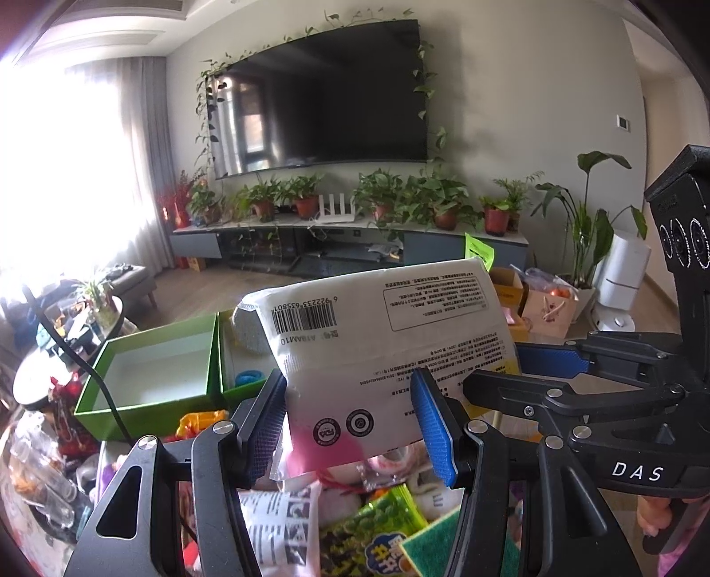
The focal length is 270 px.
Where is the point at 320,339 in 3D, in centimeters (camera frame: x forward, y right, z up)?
(11.3, -1.4, -1.5)

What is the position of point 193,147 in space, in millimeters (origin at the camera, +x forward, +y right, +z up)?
(1805, -1391, 1364)

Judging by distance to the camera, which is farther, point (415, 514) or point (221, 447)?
point (415, 514)

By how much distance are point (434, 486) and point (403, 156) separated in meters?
1.546

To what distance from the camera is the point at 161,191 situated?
1.965 meters

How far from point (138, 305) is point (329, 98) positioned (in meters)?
2.036

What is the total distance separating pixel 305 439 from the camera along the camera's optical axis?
0.101 m

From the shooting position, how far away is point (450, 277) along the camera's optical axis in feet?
0.444

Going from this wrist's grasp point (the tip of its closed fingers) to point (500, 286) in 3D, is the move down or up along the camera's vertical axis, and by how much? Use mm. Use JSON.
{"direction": "up", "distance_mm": 117}

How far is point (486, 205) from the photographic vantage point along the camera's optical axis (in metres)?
1.226

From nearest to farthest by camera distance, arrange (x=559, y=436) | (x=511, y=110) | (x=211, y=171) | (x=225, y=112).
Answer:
(x=559, y=436) < (x=511, y=110) < (x=225, y=112) < (x=211, y=171)

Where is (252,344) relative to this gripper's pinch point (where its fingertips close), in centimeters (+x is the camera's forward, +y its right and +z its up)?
(31.2, -17.2, -3.6)

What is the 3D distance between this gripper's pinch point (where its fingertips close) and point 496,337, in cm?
7.9

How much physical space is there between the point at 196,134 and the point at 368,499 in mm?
2612

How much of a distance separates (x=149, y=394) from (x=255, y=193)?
154.3 cm

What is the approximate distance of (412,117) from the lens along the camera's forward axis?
3.985ft

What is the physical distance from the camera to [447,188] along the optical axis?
118.6 centimetres

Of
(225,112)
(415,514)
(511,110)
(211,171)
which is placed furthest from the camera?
(211,171)

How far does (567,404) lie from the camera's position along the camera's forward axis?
0.070 meters

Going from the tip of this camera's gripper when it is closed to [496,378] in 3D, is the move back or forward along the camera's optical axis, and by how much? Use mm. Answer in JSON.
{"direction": "back", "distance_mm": 24}

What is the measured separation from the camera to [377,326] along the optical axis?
120 mm

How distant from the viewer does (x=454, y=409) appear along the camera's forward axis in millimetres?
84

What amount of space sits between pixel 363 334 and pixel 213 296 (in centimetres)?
193.3

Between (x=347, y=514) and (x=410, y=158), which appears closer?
(x=347, y=514)

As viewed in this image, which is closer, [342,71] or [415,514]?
[415,514]

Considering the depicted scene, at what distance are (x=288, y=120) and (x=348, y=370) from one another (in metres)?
1.850

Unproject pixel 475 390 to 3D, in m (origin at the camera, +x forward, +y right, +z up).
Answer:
(0.115, 0.058, -0.041)
